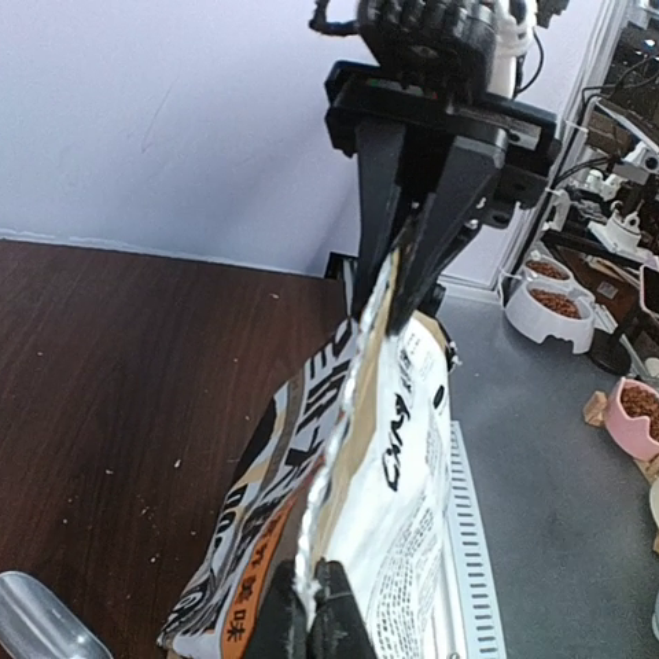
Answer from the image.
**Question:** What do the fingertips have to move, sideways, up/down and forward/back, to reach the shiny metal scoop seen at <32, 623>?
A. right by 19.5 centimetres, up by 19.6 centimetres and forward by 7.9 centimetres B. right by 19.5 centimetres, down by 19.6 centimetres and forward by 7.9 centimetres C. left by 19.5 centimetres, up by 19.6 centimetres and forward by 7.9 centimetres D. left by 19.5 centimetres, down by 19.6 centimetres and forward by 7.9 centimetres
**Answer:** D

